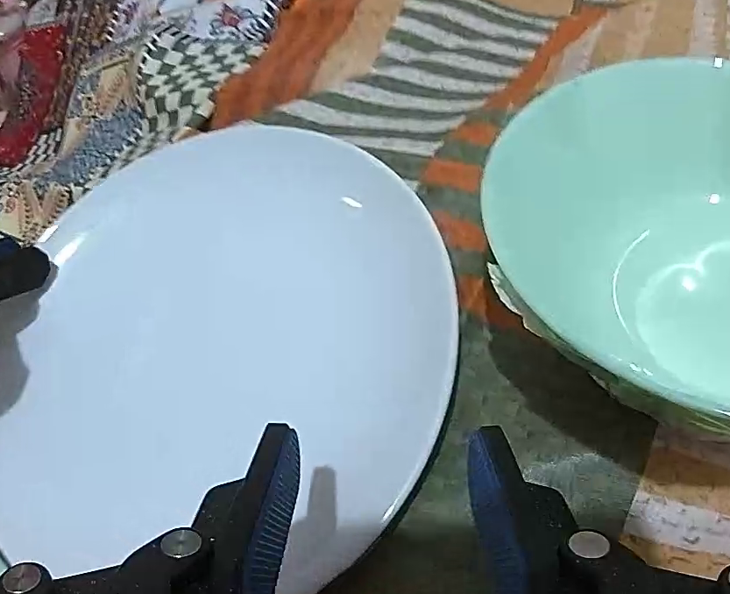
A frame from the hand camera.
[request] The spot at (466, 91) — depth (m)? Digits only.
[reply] 0.259
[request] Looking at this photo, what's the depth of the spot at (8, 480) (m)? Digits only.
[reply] 0.162
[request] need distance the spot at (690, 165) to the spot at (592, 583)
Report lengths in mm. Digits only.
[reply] 148
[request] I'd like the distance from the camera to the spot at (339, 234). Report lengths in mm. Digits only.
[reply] 186
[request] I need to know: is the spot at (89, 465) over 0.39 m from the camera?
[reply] No
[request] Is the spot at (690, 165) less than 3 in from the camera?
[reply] No
